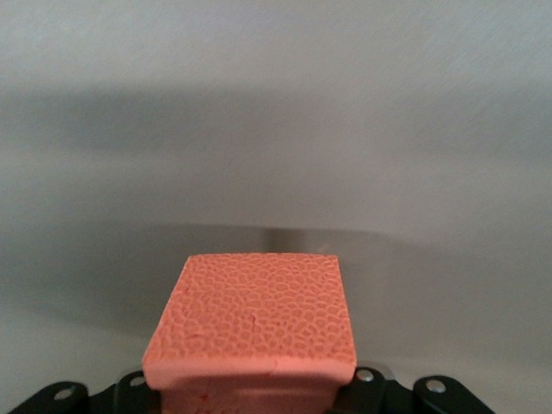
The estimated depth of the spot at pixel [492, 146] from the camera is 17 cm.
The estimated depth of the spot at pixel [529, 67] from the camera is 16 cm.
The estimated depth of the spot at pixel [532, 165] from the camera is 17 cm.
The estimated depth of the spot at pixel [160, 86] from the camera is 19 cm.
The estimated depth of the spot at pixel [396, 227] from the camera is 19 cm.
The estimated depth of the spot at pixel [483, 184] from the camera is 17 cm.
